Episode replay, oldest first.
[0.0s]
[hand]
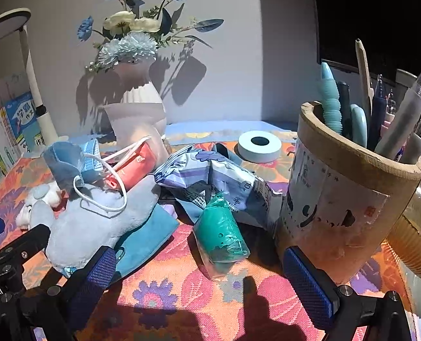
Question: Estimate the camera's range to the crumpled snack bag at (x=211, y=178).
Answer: Roughly 17.6cm

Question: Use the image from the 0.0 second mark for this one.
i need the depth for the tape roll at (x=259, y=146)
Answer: Roughly 28.3cm

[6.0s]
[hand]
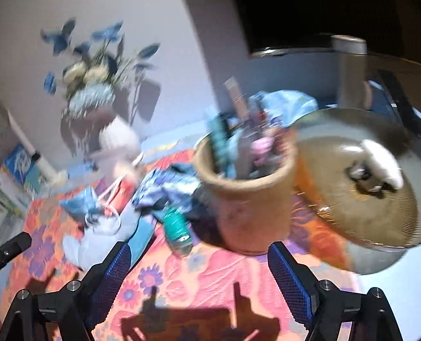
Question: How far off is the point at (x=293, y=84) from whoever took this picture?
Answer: Roughly 47.1cm

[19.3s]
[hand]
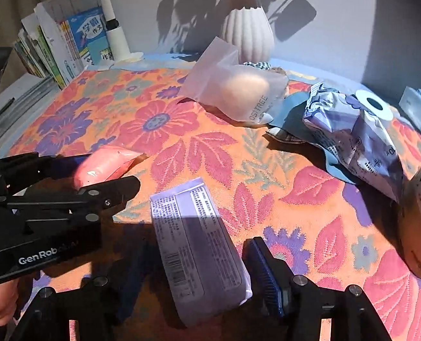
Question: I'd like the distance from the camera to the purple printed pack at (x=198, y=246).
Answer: Roughly 10.0cm

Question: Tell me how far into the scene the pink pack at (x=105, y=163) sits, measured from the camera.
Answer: Roughly 14.5cm

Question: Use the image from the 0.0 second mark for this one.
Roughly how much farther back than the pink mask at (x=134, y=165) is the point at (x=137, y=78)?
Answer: Roughly 12.0cm

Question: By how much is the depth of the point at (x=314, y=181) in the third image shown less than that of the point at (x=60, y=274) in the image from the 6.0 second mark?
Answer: 10.6cm

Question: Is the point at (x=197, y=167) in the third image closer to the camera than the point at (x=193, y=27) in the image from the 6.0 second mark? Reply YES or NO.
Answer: YES

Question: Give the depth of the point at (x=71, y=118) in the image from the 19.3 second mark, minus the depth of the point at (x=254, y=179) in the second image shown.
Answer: 11.1cm

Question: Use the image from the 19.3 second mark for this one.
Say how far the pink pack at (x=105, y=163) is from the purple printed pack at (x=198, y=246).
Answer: Roughly 10.2cm

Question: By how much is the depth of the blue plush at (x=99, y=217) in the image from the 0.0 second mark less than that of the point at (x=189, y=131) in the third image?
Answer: 5.5cm

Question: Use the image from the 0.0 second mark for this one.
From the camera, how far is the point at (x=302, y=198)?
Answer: Roughly 11.5cm

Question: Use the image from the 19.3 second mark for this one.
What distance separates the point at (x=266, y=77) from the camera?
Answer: Roughly 17.1cm

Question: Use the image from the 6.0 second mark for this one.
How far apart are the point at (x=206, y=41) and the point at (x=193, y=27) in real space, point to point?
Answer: Roughly 4.8cm

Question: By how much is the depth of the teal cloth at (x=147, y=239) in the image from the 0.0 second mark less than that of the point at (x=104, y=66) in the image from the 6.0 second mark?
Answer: 16.5cm

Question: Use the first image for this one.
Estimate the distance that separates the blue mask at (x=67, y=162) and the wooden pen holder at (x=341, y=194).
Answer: Roughly 19.2cm

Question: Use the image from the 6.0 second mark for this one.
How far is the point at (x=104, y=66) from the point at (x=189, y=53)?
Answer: Roughly 19.8cm

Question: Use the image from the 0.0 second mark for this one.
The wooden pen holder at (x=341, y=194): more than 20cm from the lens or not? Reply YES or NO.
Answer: NO

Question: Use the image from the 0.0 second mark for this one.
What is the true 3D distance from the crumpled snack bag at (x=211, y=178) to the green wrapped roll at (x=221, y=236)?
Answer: Roughly 5.8cm

